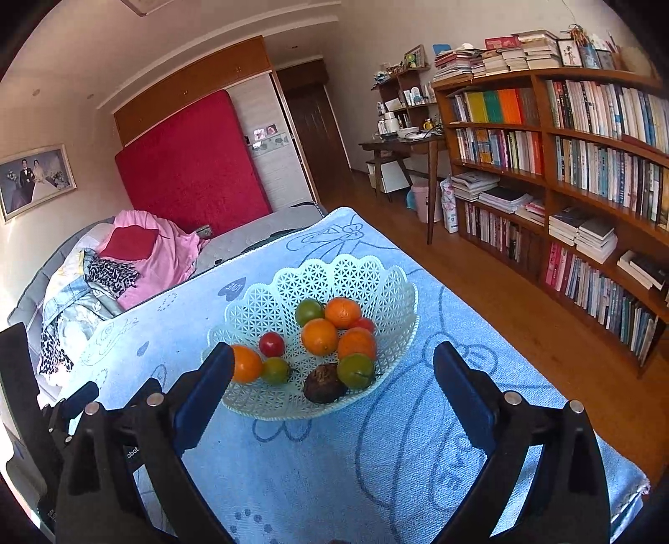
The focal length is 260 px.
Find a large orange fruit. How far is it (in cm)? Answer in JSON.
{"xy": [319, 333], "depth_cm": 24.5}
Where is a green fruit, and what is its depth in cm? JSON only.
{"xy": [354, 369], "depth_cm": 18.2}
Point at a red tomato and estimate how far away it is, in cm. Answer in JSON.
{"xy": [272, 346], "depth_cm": 26.0}
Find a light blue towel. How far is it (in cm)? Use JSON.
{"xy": [384, 469], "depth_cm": 14.2}
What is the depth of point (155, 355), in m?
0.346
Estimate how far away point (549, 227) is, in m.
0.875
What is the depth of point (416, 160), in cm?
242.3
